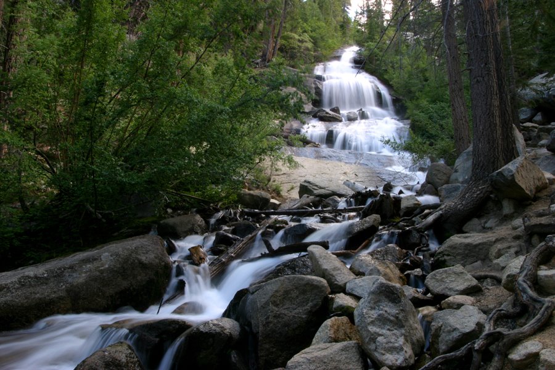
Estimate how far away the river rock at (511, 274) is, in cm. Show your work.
Endpoints: (521, 255), (509, 291)
Actual size ≈ 33.8 cm
Apparent size = √((521 - 509)² + (291 - 255)²) = 38 px
Focal length ≈ 420 px
Depth = focal length · actual size / apparent size = 420 · 33.8 / 38 = 373.6 cm
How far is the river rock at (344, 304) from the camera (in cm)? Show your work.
Endpoints: (331, 304), (357, 304)
Actual size ≈ 25.8 cm
Apparent size = 357 - 331 = 26 px
Depth = focal length · actual size / apparent size = 420 · 25.8 / 26 = 416.8 cm
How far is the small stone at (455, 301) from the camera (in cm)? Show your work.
Endpoints: (440, 302), (475, 302)
Actual size ≈ 31.8 cm
Apparent size = 475 - 440 = 35 px
Depth = focal length · actual size / apparent size = 420 · 31.8 / 35 = 381.6 cm
